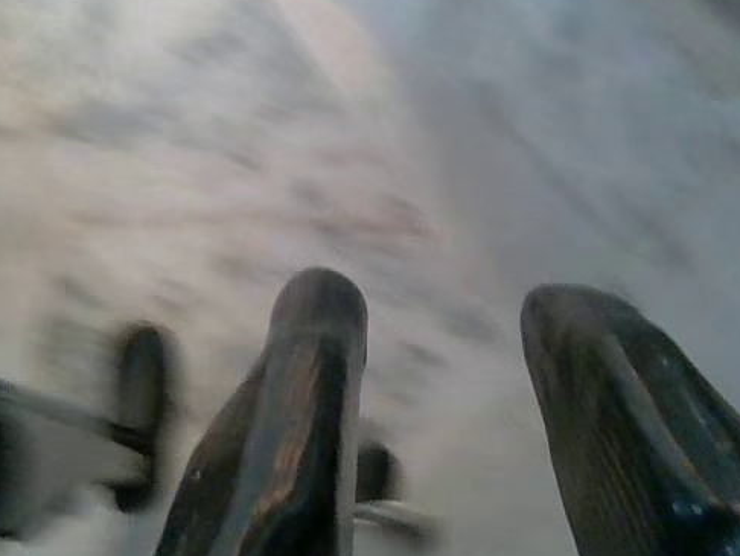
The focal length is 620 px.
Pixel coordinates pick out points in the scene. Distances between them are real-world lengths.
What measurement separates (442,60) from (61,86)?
41.3 cm

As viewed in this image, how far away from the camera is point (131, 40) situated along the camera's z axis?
2.149 feet

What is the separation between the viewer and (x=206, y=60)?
65.3 centimetres

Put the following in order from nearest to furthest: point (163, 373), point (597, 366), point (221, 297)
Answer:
point (597, 366) < point (163, 373) < point (221, 297)

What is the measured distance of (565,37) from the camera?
697mm

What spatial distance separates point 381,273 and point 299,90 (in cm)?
21.2

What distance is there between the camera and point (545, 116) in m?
0.66

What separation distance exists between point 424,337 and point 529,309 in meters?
0.55

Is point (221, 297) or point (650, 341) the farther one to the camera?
point (221, 297)

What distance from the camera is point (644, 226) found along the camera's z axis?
2.254 ft

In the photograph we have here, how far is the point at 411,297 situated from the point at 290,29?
31.3cm

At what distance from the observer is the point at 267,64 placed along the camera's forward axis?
65.1 cm

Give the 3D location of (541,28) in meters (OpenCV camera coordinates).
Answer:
(0.190, -0.278, 0.684)

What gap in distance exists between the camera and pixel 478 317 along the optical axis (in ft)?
2.12

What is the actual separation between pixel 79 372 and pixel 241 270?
0.20 m

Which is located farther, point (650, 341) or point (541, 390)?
point (541, 390)

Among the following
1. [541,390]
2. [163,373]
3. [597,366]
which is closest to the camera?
[597,366]

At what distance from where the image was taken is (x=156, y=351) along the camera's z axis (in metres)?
0.54

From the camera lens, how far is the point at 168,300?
25.63 inches

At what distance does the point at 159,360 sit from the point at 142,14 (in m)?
0.38

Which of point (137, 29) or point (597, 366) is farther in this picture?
point (137, 29)

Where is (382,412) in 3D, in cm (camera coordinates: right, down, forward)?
(1.3, 13.7, 64.3)

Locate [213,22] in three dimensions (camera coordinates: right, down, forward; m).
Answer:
(-0.168, -0.275, 0.653)
